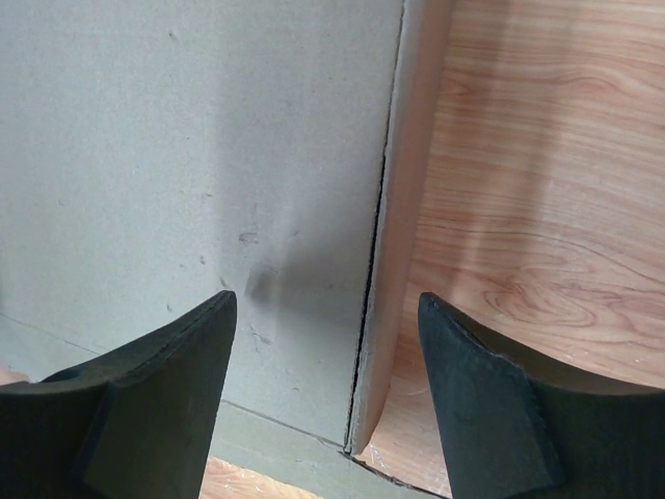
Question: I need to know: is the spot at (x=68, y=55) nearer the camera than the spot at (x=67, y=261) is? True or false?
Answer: True.

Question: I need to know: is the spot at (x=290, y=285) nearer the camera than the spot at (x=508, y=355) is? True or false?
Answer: False.

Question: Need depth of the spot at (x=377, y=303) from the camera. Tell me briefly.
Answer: Maybe 13.9 centimetres.

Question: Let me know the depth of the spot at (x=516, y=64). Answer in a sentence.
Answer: That's 15.6 centimetres.

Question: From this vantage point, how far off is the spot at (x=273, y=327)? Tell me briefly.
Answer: Somewhere near 15.3 centimetres.

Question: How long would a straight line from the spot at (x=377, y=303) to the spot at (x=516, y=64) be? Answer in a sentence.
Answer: It's about 10.8 centimetres.

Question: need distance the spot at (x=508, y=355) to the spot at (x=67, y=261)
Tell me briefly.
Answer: Just about 19.0 centimetres.

